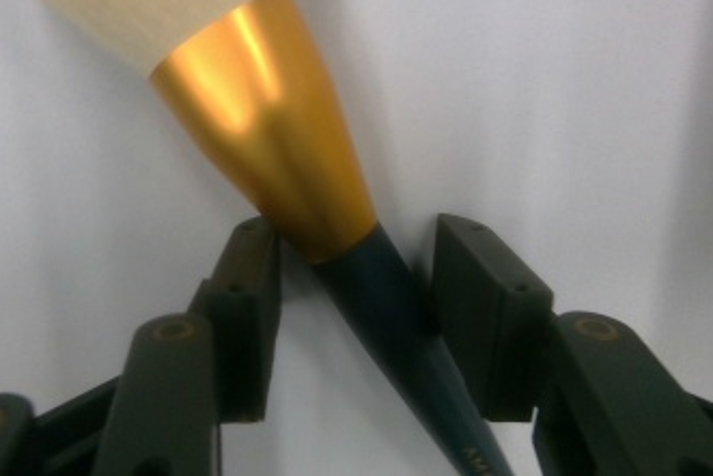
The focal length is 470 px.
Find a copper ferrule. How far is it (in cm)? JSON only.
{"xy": [242, 82], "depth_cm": 7.3}
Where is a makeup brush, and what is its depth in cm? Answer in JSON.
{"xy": [197, 20], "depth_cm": 7.3}
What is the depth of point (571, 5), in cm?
9.7
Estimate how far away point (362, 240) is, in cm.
8.6
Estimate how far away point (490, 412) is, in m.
0.074
